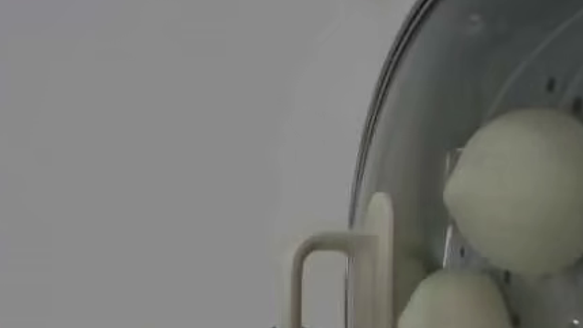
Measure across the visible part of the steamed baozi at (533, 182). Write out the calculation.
Physical span ≈ 7.7 cm
Edges: (493, 264), (567, 115)
Span in pixels = √((567 − 493)² + (264 − 115)²) = 166 px
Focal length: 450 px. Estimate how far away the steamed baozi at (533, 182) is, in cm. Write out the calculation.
Distance from the camera = focal length × physical span / span in pixels = 450 × 7.7 / 166 = 20.9 cm
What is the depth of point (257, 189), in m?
0.519
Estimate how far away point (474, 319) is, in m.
0.254
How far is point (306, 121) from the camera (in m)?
0.511
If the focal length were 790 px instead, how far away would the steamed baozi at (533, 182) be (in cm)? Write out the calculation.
Distance from the camera = focal length × physical span / span in pixels = 790 × 7.7 / 166 = 36.6 cm
